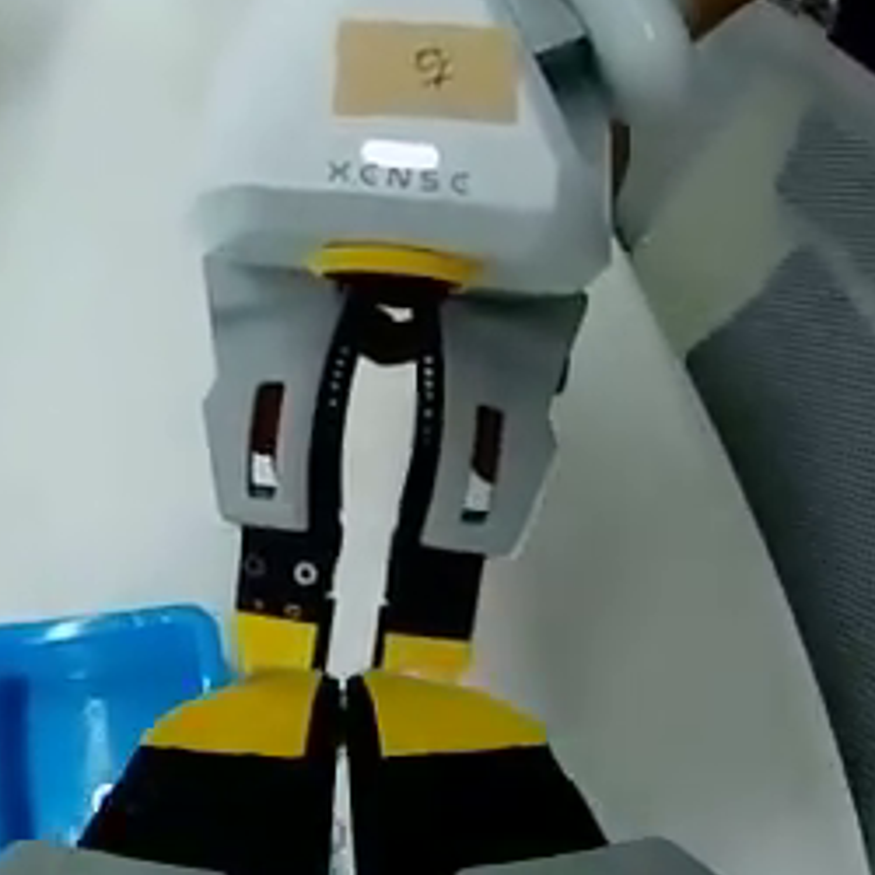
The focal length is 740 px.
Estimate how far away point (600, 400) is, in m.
0.35
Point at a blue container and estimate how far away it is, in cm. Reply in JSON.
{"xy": [36, 712], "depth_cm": 26.6}
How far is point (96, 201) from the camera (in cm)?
46.5
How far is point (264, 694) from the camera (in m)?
0.10
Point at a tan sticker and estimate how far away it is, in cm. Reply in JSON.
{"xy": [435, 71], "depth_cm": 9.9}
